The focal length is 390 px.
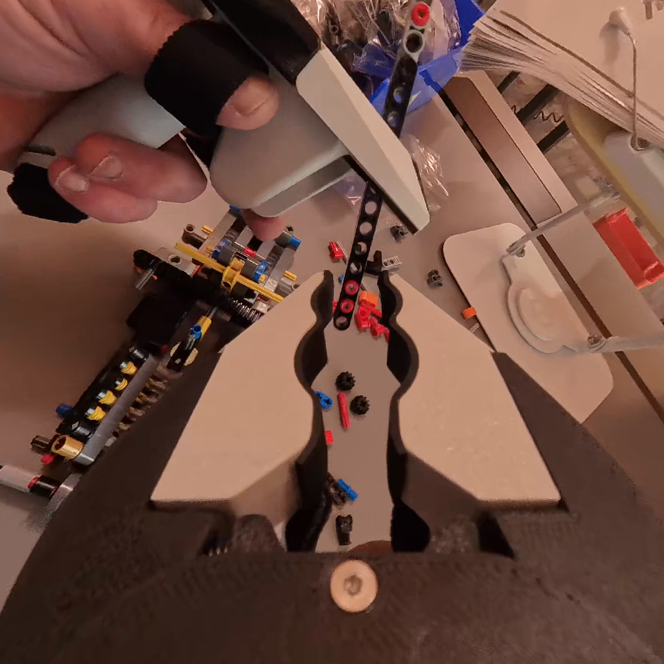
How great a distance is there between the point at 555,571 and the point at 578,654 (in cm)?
1.1

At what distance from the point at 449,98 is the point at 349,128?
1.661 ft

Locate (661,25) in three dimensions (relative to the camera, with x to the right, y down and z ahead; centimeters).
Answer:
(22.0, -20.3, 23.6)

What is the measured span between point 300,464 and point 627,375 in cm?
54.0

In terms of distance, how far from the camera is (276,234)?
0.643ft

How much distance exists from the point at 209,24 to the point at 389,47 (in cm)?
23.6

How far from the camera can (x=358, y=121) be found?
124 mm

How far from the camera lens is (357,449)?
0.270m

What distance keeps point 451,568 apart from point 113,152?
0.166 metres

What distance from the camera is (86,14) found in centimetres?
11.5

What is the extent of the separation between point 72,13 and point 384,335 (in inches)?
9.95

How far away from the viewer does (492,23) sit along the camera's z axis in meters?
0.294

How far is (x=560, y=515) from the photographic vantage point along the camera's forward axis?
61mm

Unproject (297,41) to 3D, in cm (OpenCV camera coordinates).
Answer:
(-0.9, -8.7, 11.5)

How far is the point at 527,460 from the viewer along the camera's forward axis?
6.8 cm

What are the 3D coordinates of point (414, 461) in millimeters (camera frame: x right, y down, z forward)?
(15, 23, 70)

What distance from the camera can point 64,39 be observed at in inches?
4.75

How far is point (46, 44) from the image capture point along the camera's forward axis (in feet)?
0.397
